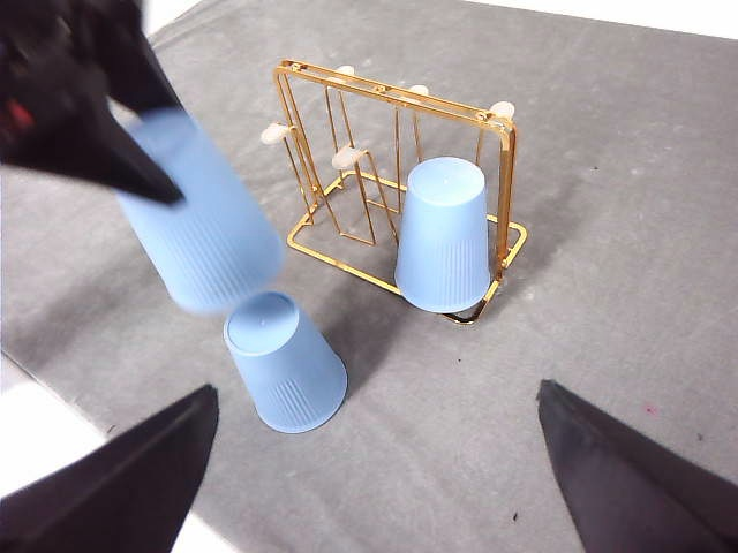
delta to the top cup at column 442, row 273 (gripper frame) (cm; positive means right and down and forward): (+5, +7, +27)
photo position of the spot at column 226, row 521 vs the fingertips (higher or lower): lower
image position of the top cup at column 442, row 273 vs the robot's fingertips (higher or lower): higher
